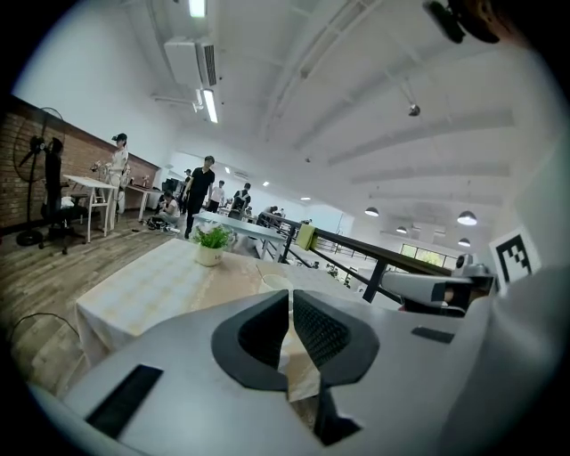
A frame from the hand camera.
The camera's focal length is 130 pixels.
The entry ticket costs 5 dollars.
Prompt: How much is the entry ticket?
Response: The entry ticket is 5 dollars.

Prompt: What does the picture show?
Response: A wide-angle view from a gripper shows a table with a potted plant in a large white room, with several people in the background.

Prompt: How far away from the viewer does the point @ 274,283 sit?
Response: 0.41 metres

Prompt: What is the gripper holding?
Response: The gripper doesn't appear to be holding anything.

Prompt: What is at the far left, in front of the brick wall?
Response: It's a black standing fan.

